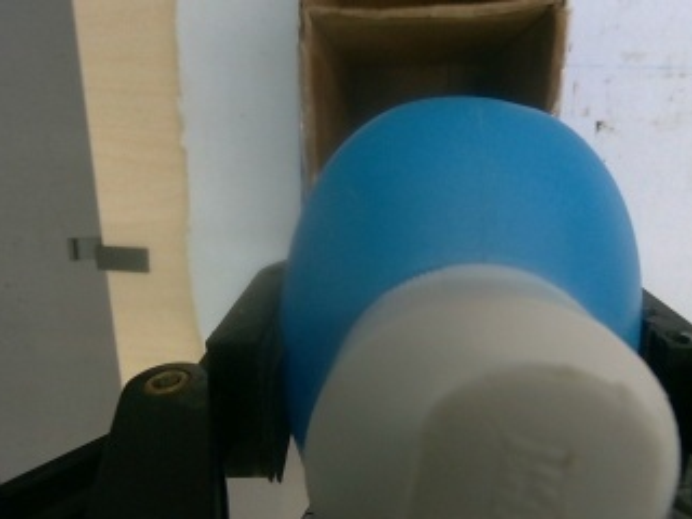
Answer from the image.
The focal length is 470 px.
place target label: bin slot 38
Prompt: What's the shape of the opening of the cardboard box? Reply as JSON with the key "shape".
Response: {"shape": "rectangular"}

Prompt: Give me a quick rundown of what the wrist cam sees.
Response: A black gripper is holding a blue bottle with a whitish cap, close to the camera. Behind it is an open cardboard box on a white surface, with a strip of light wood and a grey area off to the left.

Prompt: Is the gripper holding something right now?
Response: Yes, there's an object held between its jaws.

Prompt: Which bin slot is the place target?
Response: Slot 38.

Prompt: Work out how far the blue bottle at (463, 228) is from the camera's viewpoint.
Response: 73mm

